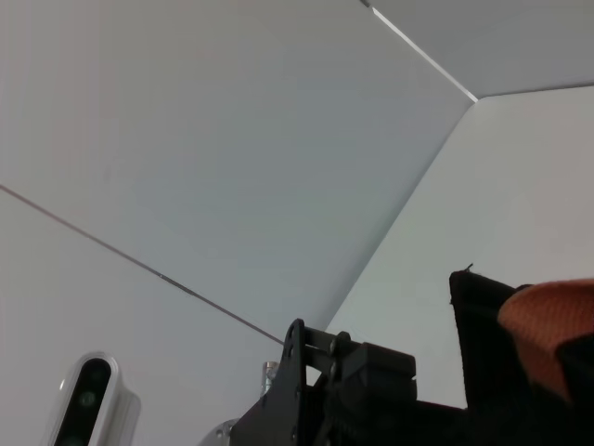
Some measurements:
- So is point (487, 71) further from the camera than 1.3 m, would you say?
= no
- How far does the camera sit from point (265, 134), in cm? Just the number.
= 67.2
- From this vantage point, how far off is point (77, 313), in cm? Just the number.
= 63.3
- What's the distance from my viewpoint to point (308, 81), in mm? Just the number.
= 677
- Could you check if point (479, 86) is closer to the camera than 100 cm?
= yes
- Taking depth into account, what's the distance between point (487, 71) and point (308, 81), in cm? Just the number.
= 21.0
